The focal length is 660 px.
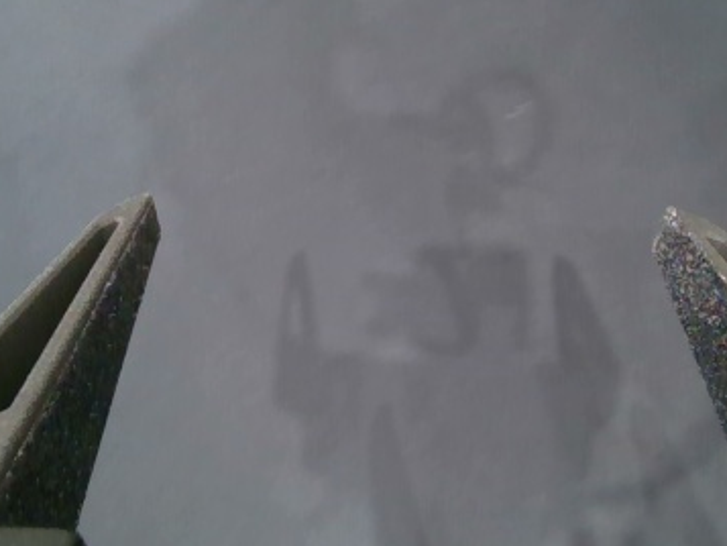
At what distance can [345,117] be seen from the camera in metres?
0.260

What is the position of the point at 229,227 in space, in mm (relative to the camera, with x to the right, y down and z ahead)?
(-54, -19, 266)

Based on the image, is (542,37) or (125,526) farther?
(125,526)

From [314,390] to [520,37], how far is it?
0.526ft

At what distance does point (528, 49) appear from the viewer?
254mm

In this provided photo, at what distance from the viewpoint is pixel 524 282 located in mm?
258

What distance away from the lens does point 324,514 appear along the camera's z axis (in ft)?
0.880

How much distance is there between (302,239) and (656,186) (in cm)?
13.8

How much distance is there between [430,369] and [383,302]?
0.105ft

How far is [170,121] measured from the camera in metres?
0.266

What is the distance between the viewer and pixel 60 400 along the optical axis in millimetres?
82

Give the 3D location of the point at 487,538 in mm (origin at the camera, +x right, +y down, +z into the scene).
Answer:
(48, 104, 263)

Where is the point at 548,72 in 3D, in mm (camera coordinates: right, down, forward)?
(72, -78, 253)

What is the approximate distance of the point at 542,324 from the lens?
0.845 ft

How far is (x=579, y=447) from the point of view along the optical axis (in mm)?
259

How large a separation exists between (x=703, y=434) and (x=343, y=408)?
13.8 centimetres

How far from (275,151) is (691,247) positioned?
181 millimetres

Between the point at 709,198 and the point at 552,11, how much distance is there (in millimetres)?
93

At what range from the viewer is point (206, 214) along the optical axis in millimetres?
267

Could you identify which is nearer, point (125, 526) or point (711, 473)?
point (711, 473)
